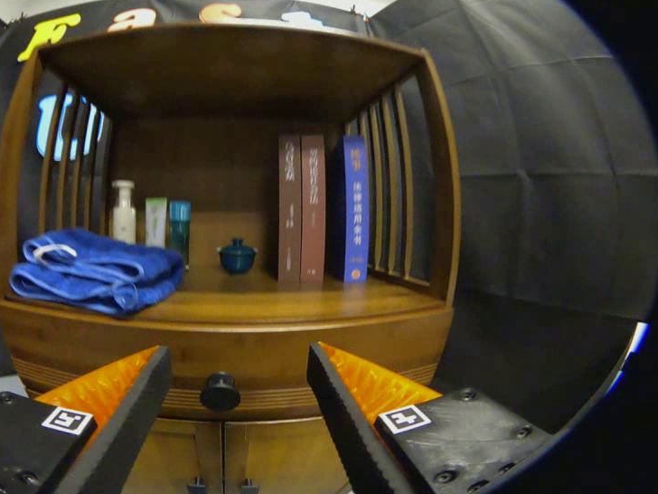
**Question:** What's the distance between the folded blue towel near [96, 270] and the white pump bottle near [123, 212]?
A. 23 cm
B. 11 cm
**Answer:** A

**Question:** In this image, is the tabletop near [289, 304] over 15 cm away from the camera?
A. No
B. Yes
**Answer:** B

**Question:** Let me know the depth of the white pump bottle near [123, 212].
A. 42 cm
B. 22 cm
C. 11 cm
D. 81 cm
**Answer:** A

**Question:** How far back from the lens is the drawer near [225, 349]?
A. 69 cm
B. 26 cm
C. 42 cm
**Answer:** B

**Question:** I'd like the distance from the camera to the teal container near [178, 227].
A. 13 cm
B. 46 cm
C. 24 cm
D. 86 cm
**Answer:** B

